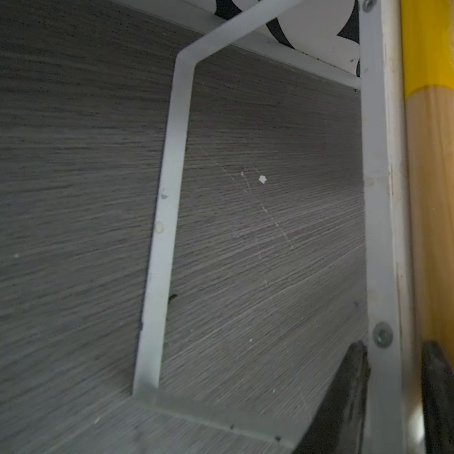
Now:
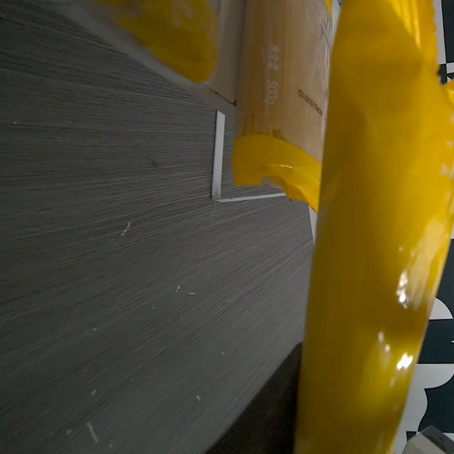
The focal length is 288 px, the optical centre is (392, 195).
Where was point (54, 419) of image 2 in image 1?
out of view
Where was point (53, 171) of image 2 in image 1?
[316, 343]
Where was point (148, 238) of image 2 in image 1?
hidden
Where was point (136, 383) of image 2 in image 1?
out of view
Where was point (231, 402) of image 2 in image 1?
out of view
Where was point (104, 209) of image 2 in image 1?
[337, 357]
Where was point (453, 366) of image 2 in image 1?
out of view
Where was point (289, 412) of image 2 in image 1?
on the gripper
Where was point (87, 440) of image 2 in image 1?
out of view
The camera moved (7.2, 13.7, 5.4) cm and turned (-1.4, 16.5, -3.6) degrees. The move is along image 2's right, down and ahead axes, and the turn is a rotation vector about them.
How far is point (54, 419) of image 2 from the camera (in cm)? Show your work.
Match in image 1: out of view, so can't triangulate
Depth ≈ 18.8 cm
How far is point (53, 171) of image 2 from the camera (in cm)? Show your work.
Match in image 1: (316, 343)
Lens distortion: small, but non-square pixels can throw off triangulation
Depth ≈ 19.7 cm
